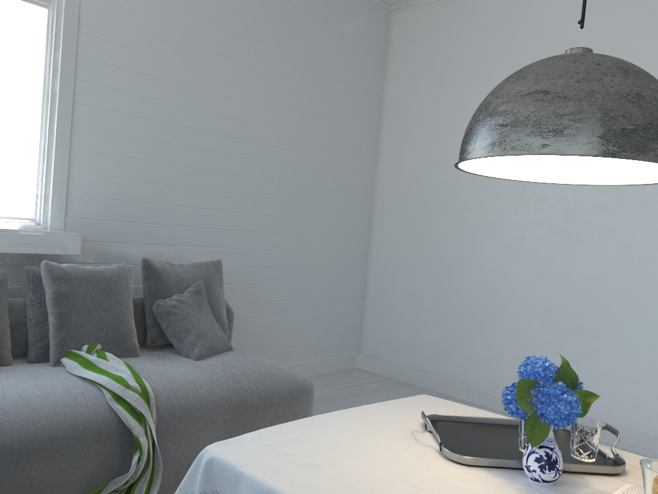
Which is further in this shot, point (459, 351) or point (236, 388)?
point (459, 351)

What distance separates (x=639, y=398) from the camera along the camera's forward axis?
4.08 meters

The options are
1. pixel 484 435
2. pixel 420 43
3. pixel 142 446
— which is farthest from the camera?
pixel 420 43

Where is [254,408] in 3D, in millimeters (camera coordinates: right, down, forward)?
(-415, 836, 3162)

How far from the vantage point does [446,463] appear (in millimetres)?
1703

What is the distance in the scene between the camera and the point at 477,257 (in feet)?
16.4

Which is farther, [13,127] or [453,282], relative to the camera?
[453,282]

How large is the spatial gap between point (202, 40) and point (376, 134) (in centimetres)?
213

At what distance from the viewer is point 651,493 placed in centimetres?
125

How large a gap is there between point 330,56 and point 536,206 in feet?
7.51

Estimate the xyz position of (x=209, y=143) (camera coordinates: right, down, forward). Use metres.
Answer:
(-0.93, -0.88, 4.41)

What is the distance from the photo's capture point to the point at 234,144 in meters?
4.58

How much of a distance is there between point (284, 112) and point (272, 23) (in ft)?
2.38

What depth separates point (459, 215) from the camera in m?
5.14

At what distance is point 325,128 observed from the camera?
5.29 m

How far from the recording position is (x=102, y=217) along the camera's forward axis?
152 inches

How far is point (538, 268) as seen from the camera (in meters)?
4.62

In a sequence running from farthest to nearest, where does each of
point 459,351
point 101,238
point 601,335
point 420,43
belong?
point 420,43, point 459,351, point 601,335, point 101,238

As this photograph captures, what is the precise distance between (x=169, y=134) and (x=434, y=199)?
8.12 ft

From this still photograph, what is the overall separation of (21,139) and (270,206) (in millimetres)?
1984

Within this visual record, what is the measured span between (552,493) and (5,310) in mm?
2811

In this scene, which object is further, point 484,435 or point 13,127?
point 13,127

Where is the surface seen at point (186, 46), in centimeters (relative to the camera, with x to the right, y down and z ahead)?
(-105, -155, 419)
